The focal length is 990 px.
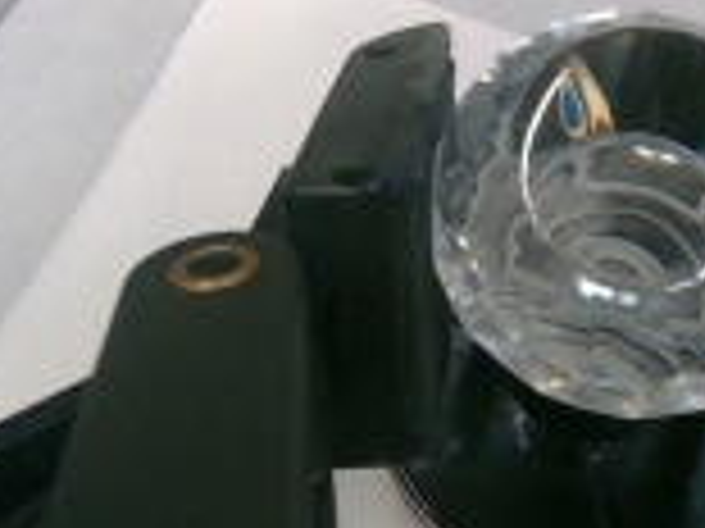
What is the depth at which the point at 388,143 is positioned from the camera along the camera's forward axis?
0.09 meters

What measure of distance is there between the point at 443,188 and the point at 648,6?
87mm

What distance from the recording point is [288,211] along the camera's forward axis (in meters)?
0.08

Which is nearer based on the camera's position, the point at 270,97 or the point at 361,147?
the point at 361,147

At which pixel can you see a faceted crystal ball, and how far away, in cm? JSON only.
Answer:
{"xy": [639, 207], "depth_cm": 8.5}

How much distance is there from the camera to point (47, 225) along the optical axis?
5.91 inches

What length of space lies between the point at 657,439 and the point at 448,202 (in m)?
0.04

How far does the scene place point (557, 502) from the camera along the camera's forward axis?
0.350 feet

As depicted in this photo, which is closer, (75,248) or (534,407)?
(534,407)

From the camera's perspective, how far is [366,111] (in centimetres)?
9.1

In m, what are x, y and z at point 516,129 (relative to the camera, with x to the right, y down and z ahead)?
(0.015, -0.012, 0.087)

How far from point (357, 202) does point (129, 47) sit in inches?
3.66

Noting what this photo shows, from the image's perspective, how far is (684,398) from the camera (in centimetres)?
8.0

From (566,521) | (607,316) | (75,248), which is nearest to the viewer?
(607,316)

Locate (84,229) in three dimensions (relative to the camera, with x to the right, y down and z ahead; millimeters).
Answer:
(-36, -5, 150)

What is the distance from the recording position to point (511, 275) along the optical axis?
0.09m

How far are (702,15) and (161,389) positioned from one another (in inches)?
4.75

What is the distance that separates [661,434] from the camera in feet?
0.35
